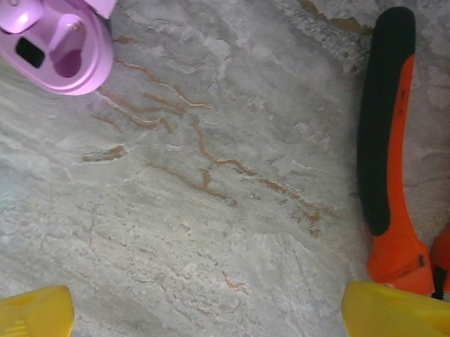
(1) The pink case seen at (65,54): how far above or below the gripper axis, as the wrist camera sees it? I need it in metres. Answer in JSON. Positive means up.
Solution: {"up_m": 0.068}
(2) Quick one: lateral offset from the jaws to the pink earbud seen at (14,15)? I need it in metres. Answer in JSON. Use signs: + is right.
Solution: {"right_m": -0.080}
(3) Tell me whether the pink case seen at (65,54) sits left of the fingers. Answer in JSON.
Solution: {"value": true}
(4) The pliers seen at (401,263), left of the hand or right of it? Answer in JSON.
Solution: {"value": "right"}
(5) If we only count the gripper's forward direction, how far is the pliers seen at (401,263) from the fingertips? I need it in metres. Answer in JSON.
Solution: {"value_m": 0.017}
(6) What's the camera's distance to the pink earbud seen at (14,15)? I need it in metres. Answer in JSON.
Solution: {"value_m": 0.124}
